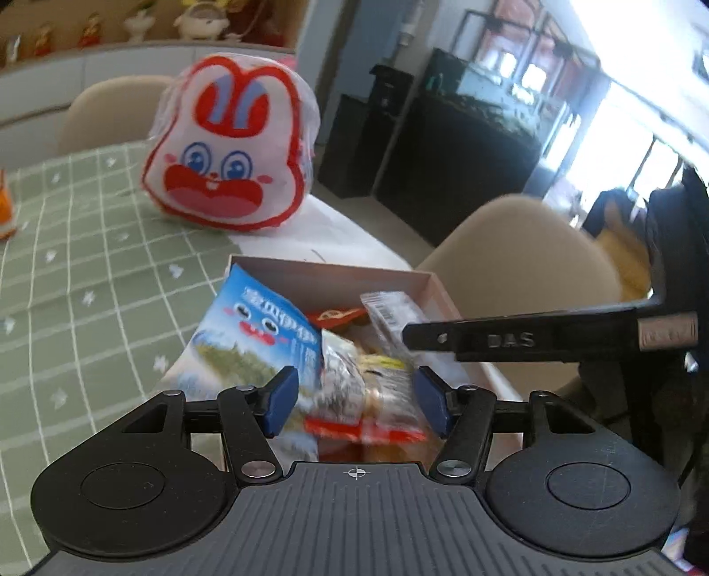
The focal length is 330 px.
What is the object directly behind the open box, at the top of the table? A package with a cartoon rabbit face.
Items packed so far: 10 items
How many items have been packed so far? 10 items.
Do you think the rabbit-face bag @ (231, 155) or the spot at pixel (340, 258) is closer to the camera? the rabbit-face bag @ (231, 155)
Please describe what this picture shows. A black robotic gripper is positioned before an open box of packaged items on a table with a green checked covering, with a package bearing a cartoon rabbit face behind the box and chairs nearby.
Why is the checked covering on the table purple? It is green, not purple.
